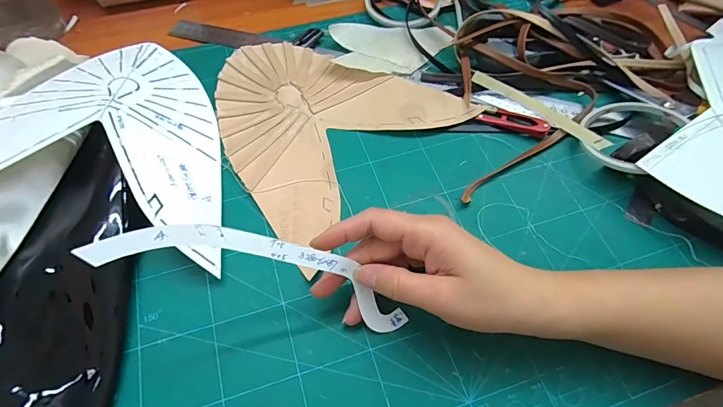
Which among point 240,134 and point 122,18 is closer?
point 240,134

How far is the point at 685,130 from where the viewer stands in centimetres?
32.2

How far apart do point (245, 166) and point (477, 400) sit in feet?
0.833

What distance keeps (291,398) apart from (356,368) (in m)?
0.045

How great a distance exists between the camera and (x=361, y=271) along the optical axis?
10.17 inches

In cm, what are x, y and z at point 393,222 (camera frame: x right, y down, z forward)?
(2.0, 1.2, 24.5)

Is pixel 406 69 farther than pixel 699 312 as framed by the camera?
Yes

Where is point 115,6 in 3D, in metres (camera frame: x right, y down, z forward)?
(-0.288, -0.231, 0.462)

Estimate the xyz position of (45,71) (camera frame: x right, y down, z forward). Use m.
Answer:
(-0.289, -0.121, 0.362)

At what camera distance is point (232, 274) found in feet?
0.975

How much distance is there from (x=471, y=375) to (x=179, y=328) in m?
0.203

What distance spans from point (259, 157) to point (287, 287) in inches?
4.86

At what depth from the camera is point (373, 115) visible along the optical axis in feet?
1.235

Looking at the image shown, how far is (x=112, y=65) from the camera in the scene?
0.357 m

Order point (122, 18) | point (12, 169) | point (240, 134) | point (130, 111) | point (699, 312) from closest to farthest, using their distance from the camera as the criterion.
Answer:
point (699, 312), point (12, 169), point (130, 111), point (240, 134), point (122, 18)

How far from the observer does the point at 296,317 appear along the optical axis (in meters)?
0.283

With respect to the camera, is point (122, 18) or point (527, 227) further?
point (122, 18)

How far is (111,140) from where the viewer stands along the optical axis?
0.977 ft

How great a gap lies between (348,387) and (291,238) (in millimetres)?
116

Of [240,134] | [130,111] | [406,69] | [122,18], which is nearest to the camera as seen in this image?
[130,111]

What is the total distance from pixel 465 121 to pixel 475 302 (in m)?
0.197

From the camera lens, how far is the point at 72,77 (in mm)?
349

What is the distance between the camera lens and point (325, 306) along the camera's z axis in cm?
28.6
